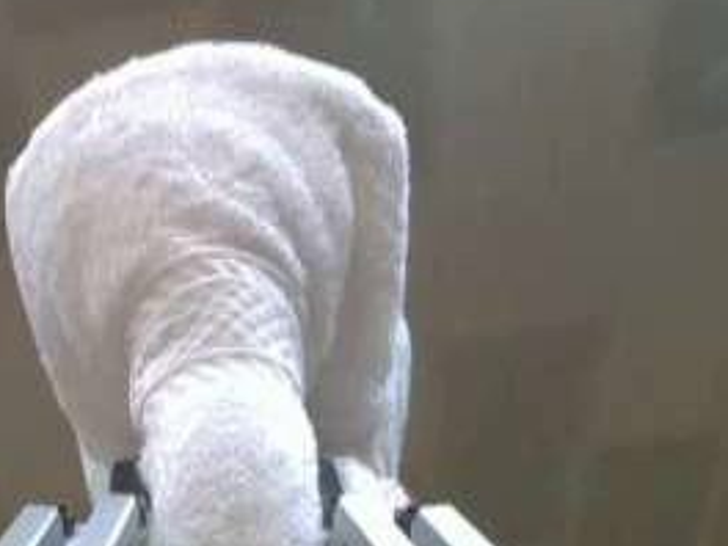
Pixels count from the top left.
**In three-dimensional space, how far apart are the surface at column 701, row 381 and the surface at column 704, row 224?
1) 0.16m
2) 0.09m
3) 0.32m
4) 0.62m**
3) 0.32m

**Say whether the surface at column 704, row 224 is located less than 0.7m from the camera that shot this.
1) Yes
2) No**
2) No

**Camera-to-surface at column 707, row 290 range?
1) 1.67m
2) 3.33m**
1) 1.67m

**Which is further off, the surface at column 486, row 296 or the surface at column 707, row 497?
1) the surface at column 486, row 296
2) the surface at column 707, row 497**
2) the surface at column 707, row 497

